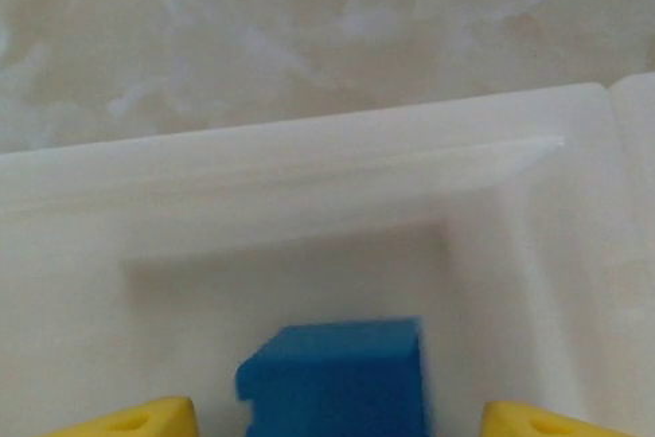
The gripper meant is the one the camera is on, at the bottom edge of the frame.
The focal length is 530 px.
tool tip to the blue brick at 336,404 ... 20mm
